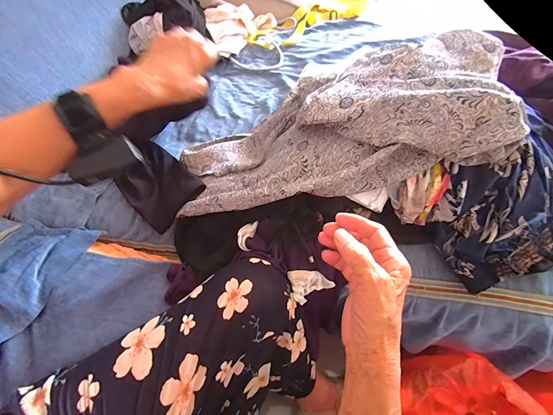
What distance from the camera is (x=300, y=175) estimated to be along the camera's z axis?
0.42m

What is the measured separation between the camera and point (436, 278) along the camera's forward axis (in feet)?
1.50

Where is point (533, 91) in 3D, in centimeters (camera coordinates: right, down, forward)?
(48.0, -21.7, 55.6)

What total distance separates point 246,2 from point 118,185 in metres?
0.70

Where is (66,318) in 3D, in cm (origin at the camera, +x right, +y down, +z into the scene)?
(-29.1, 15.3, 41.2)

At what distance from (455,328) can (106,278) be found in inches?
21.21

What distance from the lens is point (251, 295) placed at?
367 millimetres

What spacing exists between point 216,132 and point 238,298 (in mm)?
409

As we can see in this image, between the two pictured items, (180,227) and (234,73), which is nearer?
(180,227)

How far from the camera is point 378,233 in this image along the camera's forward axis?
295 mm

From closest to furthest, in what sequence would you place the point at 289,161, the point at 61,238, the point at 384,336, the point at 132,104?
the point at 384,336
the point at 132,104
the point at 289,161
the point at 61,238

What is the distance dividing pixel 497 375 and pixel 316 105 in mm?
482

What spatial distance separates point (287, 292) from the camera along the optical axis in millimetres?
398

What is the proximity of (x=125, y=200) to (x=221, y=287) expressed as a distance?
28.1 centimetres

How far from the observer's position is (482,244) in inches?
17.21

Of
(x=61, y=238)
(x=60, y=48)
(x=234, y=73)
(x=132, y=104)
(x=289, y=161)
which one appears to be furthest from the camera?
(x=234, y=73)

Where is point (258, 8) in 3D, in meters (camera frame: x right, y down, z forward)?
(-0.056, -0.599, 0.894)

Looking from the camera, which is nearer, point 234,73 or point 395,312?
point 395,312

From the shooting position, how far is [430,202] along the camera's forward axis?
435 mm

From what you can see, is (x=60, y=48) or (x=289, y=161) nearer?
(x=289, y=161)

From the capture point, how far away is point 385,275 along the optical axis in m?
0.26

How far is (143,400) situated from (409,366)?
0.42 m

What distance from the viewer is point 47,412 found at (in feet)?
1.05
